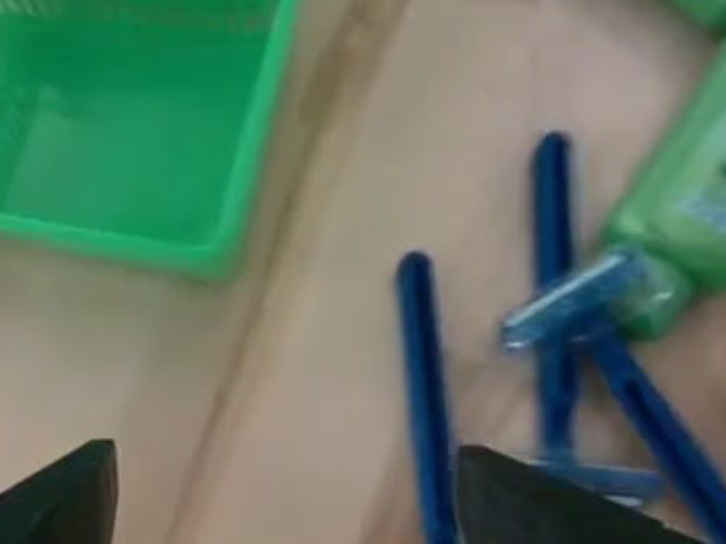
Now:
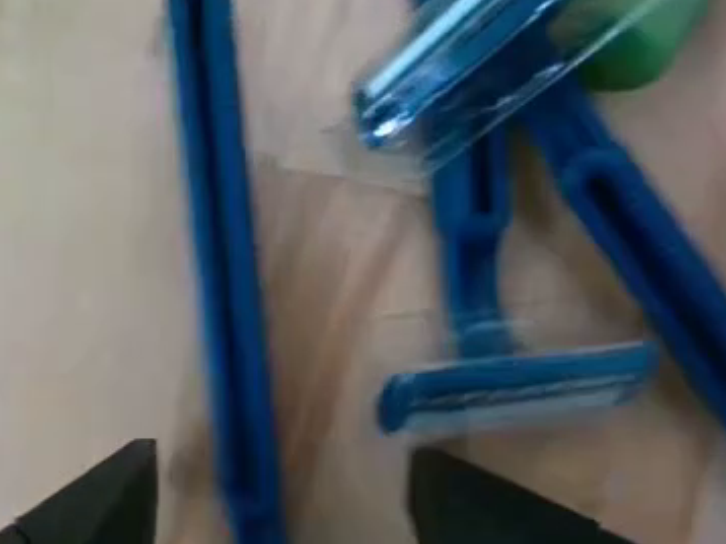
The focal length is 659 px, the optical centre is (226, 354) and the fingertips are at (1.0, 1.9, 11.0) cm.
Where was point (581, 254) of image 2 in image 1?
[621, 424]
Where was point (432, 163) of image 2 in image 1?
[540, 364]
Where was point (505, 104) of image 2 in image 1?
[581, 340]
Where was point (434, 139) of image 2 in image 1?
[542, 352]
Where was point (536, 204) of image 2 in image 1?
[599, 396]
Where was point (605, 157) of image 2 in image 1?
[633, 373]
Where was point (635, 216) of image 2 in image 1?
[648, 404]
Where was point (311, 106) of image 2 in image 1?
[473, 327]
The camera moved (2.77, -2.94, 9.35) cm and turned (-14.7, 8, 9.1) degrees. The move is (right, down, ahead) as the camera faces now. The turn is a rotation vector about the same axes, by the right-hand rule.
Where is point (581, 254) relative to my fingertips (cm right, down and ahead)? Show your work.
Match in image 1: (621, 424)
Lens distortion: small
Without the rotation = (621, 424) rotated by (14.7, -8, -9.1) degrees = (503, 202)
Shift in x = 503 - 581 = -78 px
Pixels from centre = 503 - 226 = 277 px
Depth = (focal length * move right - pixels from centre * move ahead) / shift = (659 * 2.77 - 277 * 9.35) / (-78) = (1825.43 - 2589.95) / (-78) = -764.52 / (-78) = 9.8 cm
Right of the camera = (x - centre x) * depth / focal length = (581 - 226) * 9.8 / 659 = 5.3 cm
Down from the camera = (y - centre y) * depth / focal length = (254 - 354) * 9.8 / 659 = -1.5 cm
Offset = (right, down, depth) - fingertips = (5.3, -1.5, 9.8) - (1.0, 1.9, 11.0) = (4.3, -3.4, -1.2) cm
Between the fingers? no
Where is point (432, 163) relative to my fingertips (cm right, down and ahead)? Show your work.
Match in image 1: (540, 364)
Lens distortion: small
Without the rotation = (540, 364) rotated by (14.7, -8, -9.1) degrees = (427, 154)
Shift in y = 154 - 163 = -9 px, too small to triangulate
Depth: about 9.9 cm
Right of the camera = (x - centre x) * depth / focal length = (432 - 226) * 9.9 / 659 = 3.1 cm
Down from the camera = (y - centre y) * depth / focal length = (163 - 354) * 9.9 / 659 = -2.9 cm
Offset = (right, down, depth) - fingertips = (3.1, -2.9, 9.9) - (1.0, 1.9, 11.0) = (2.1, -4.8, -1.1) cm
Between the fingers? no
